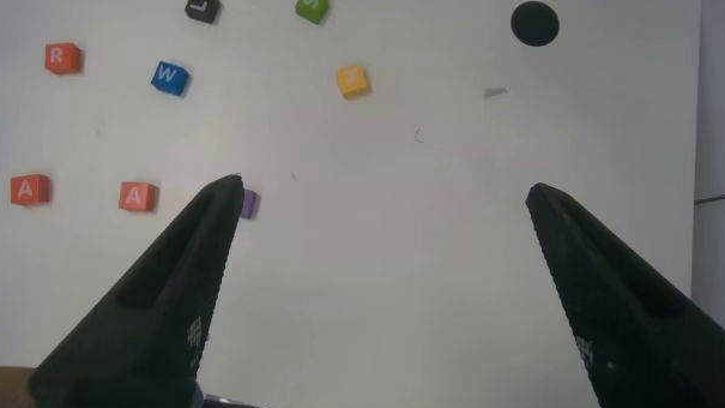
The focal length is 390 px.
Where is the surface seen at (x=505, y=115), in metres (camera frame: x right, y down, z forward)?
(0.165, -0.102, 0.454)

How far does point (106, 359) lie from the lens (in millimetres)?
64

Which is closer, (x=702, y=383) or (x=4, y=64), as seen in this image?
(x=702, y=383)

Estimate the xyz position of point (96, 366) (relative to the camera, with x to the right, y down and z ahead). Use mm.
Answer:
(-44, 27, 63)

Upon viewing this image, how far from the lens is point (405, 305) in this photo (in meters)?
0.416

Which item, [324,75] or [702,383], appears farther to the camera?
[324,75]

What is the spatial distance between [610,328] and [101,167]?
49.0 centimetres

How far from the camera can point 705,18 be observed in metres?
0.480

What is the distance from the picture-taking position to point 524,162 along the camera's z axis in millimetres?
446

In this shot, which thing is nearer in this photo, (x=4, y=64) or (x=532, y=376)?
(x=532, y=376)

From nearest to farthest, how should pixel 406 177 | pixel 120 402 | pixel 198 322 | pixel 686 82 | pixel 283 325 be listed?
pixel 120 402 → pixel 198 322 → pixel 283 325 → pixel 406 177 → pixel 686 82

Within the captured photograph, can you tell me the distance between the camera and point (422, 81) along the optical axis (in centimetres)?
45.6

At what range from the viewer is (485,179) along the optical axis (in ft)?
1.448

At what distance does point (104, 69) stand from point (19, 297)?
0.267 metres

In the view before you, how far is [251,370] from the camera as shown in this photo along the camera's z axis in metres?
0.398

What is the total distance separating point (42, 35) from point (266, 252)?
1.219 ft

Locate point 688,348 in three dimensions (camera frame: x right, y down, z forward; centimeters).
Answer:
(6.1, 2.7, 7.3)

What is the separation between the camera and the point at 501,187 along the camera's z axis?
1.446 feet

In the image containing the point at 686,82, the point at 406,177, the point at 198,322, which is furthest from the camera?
the point at 686,82

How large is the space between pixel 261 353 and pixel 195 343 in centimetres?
34.7

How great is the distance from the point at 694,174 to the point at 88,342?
1.911 feet

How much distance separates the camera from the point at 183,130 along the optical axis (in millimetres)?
436

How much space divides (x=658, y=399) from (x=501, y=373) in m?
0.374
